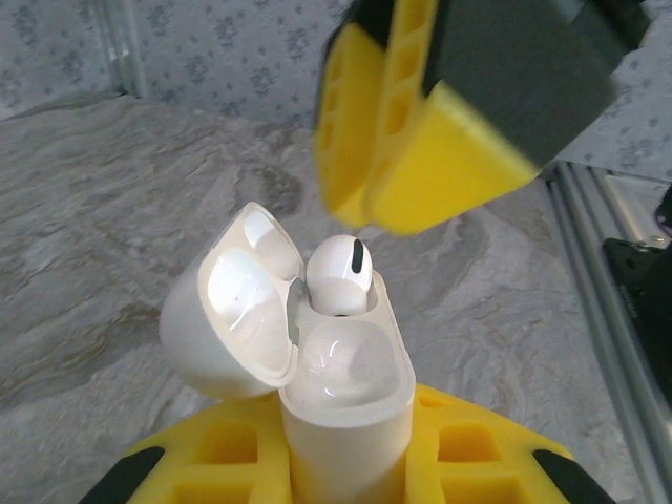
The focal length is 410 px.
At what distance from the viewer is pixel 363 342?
0.07m

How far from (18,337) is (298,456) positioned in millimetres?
312

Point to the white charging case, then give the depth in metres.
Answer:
(341, 420), 0.054 metres

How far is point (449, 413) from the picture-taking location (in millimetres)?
68

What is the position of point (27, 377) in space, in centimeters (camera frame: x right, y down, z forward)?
(-19.6, 8.0, 26.1)

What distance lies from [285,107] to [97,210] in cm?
37.5

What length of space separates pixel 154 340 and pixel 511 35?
288 millimetres

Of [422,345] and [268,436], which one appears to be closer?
[268,436]

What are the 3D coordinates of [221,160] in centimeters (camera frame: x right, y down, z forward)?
(-14.0, -11.4, 50.9)

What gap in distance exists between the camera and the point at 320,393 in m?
0.06

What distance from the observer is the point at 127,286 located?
0.33 meters

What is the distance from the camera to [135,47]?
0.69 m

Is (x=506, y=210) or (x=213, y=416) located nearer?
(x=213, y=416)

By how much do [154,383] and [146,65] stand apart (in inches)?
24.95

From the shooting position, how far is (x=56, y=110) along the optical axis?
57.0 centimetres

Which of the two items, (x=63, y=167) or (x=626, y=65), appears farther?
(x=626, y=65)

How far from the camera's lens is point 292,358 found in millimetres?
63

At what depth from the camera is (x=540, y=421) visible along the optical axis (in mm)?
275
